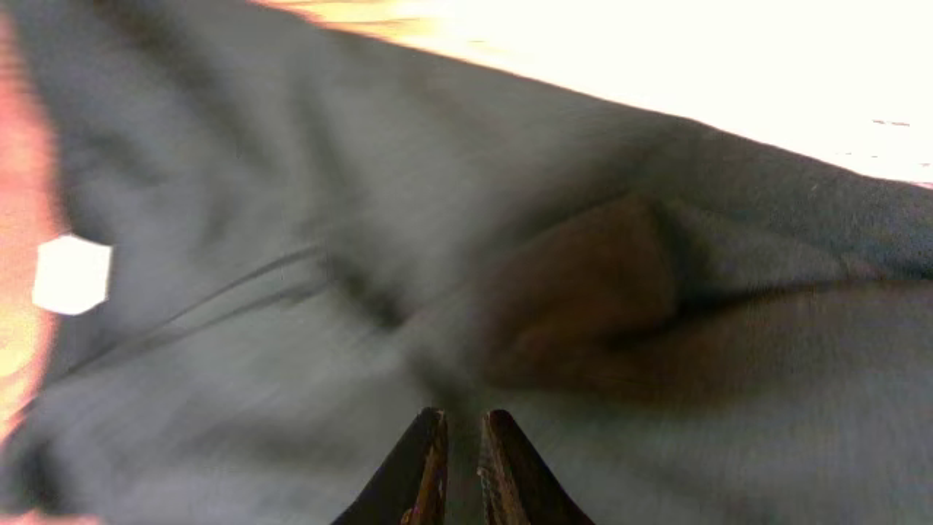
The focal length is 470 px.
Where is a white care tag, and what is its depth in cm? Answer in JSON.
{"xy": [73, 270], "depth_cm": 20.9}
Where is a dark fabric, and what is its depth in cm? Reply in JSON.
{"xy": [413, 231], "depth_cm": 15.0}
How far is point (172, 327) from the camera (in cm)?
19.5
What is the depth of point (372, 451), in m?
0.164
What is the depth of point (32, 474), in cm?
22.7
